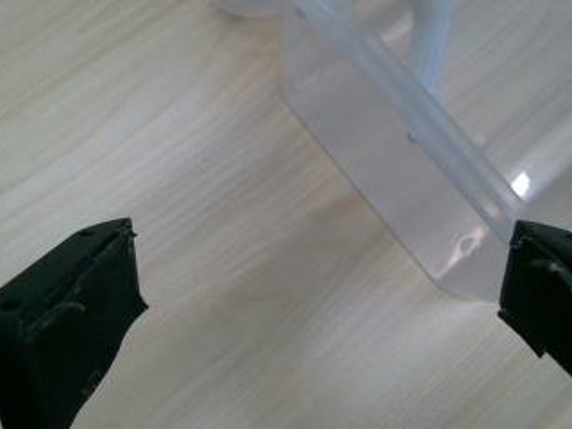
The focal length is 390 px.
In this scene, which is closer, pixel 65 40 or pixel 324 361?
pixel 324 361

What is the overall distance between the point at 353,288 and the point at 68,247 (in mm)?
150

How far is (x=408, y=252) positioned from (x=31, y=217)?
0.199 meters

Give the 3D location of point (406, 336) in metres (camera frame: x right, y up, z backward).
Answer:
(0.062, -0.063, -0.199)

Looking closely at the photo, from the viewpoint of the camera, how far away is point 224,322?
0.196 m

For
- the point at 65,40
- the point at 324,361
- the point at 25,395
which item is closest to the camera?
the point at 25,395

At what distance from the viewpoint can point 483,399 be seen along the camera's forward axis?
0.195 meters

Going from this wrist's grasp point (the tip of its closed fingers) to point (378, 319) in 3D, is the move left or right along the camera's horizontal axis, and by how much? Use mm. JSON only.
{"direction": "right", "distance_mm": 38}

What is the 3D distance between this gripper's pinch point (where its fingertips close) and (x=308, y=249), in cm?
9.1

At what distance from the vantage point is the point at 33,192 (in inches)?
7.99

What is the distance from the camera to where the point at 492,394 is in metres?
0.195

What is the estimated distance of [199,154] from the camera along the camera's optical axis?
0.690 feet

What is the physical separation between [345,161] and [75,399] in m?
0.171

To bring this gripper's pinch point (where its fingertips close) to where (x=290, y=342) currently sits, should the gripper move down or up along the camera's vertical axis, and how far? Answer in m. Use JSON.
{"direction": "down", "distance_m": 0.057}

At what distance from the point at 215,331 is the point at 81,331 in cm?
12.9

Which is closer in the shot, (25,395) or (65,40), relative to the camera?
(25,395)

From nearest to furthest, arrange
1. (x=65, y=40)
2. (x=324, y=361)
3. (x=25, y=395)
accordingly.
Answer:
(x=25, y=395)
(x=324, y=361)
(x=65, y=40)

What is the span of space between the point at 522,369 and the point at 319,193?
0.138 metres

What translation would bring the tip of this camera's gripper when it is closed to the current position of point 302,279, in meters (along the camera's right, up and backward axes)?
(0.000, -0.026, -0.088)

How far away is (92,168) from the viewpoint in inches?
8.12

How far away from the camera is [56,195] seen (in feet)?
0.667

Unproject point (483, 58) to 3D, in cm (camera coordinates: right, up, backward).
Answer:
(11.6, 9.2, -22.7)

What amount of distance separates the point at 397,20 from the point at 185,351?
0.220 m

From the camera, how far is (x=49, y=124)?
0.688 feet

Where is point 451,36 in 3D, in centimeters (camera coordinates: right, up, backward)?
(9.8, 10.5, -22.9)

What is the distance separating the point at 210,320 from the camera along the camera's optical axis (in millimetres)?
196

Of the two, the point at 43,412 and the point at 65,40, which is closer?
the point at 43,412
